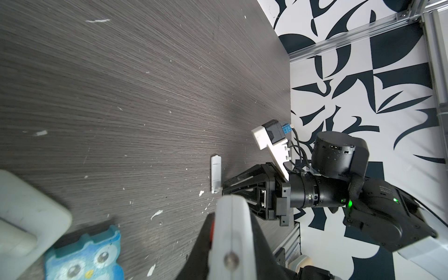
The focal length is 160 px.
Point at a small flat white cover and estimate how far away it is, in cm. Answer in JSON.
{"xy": [216, 174], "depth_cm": 29.1}
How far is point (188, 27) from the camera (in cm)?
25.9
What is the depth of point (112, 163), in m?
0.165
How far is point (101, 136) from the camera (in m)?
0.160
